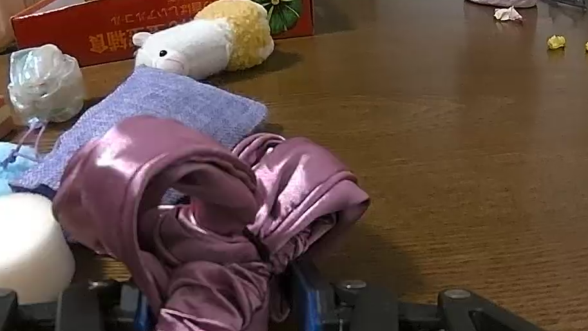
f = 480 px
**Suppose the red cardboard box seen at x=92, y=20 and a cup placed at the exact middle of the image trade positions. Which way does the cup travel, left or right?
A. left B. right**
A

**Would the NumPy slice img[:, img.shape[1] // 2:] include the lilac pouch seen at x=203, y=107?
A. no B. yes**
A

